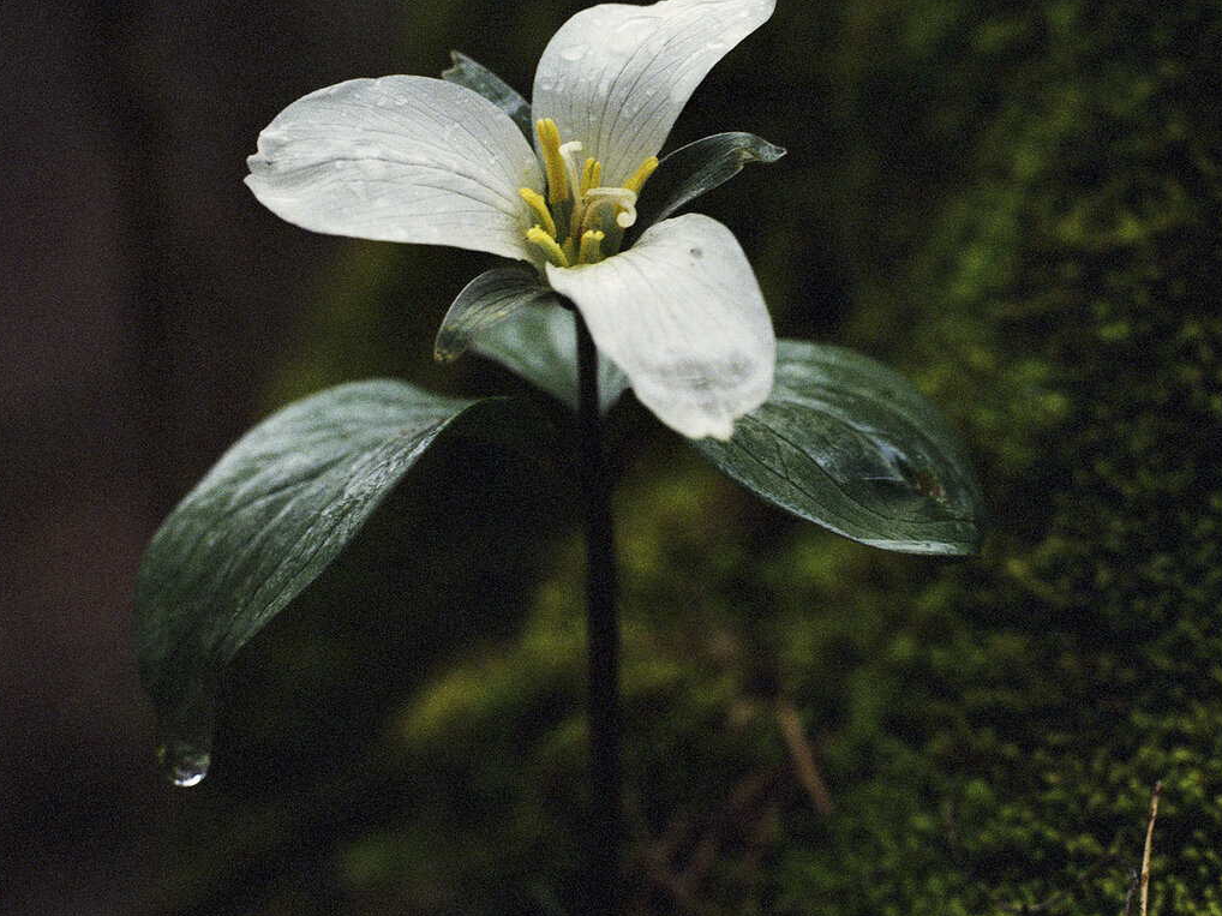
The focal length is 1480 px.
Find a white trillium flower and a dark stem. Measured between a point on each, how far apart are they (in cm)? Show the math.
White trillium flower: at (559, 193), depth ≈ 27.5 cm
Dark stem: at (600, 638), depth ≈ 29.8 cm
Gap in the image plane ≈ 8.5 cm
Depth gap = 29.8 - 27.5 = 2.3 cm
Straight-line distance = √(gap in the image plane² + depth gap²) = √(8.5² + 2.3²) = 8.8 cm
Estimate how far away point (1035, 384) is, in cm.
38.4
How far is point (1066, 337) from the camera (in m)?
0.385
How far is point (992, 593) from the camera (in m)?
0.368
